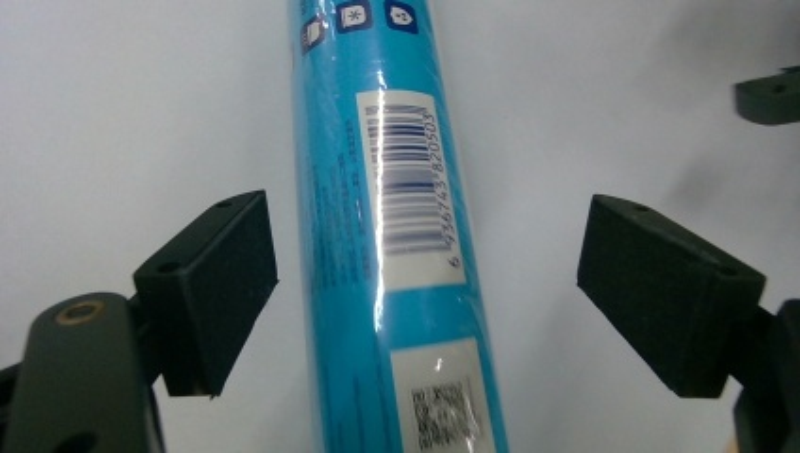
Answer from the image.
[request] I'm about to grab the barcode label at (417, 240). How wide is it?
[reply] Probably around 0.9 inches.
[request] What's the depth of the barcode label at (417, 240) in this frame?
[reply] It's 4.5 inches away.
